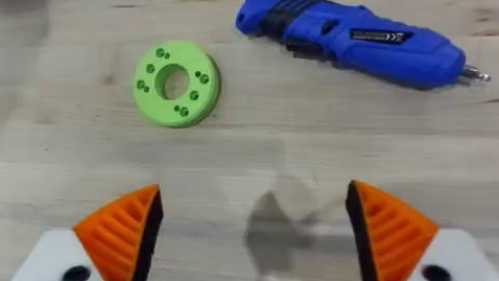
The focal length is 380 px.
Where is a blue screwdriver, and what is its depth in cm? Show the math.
Position in the image: (355, 44)
Opposite edges: (242, 6), (489, 76)
Apparent size = √((489 − 242)² + (76 − 6)²) = 257 px
Physical size ≈ 23.2 cm
Depth = focal length × physical size ÷ apparent size = 380 × 23.2 ÷ 257 = 34.3 cm
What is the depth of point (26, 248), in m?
0.433
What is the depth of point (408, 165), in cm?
34.9
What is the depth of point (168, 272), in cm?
39.3
